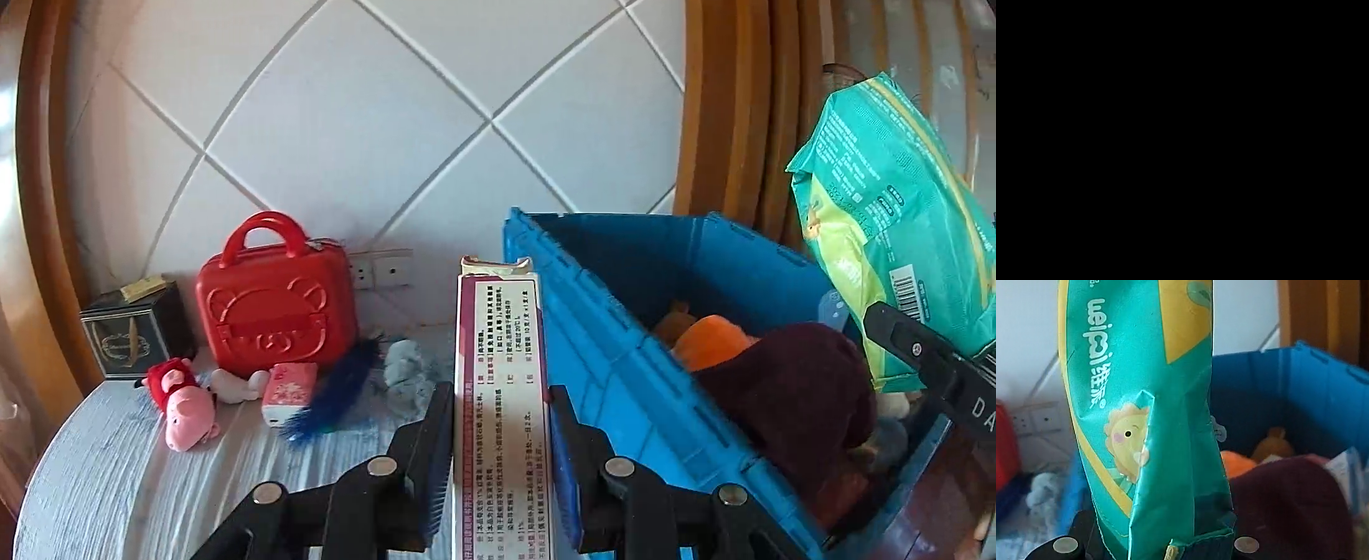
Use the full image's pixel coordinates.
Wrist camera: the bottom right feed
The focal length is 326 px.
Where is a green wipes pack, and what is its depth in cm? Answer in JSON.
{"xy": [1143, 400], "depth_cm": 6.8}
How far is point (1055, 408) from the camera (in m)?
0.836
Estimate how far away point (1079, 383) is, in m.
0.075
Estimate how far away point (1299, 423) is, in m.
0.613
